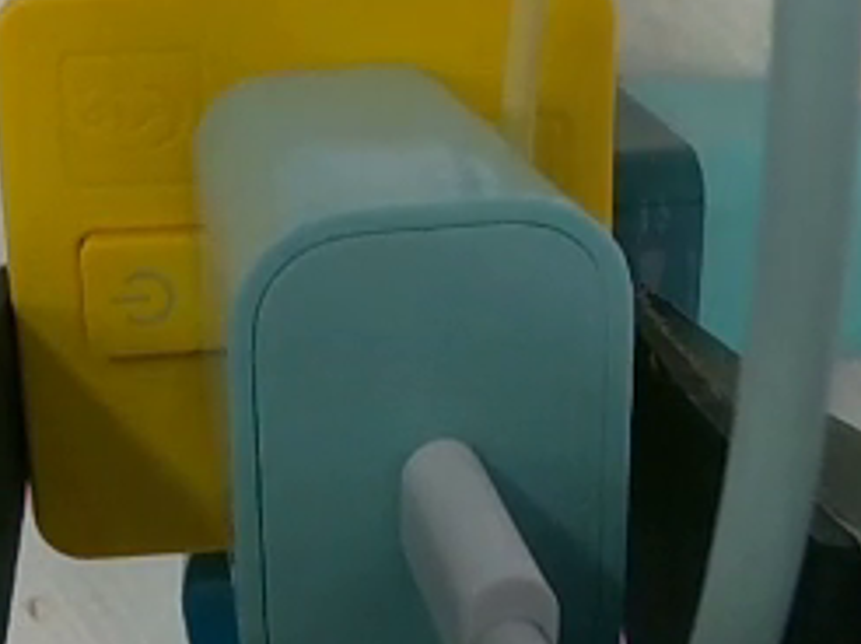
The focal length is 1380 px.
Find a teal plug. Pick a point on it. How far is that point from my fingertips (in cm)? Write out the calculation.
Where the fingertips would meet: at (319, 313), depth: about 14.9 cm
Teal plug: at (418, 292), depth: about 10.1 cm
Ahead = object depth - fingertip depth = 10.1 - 14.9 = -4.8 cm
Right of the fingertips: about 0.8 cm
Down from the fingertips: about -0.7 cm
Total distance = sqrt(ahead^2 + right^2 + down^2) = sqrt((-4.8)^2 + 0.8^2 + (-0.7)^2) = 4.9 cm
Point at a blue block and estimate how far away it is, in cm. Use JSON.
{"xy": [691, 134], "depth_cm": 16.3}
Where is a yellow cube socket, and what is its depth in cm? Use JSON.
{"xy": [138, 19], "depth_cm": 12.9}
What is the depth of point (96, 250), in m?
0.131
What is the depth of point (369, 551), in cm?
10.4
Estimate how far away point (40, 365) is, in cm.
13.4
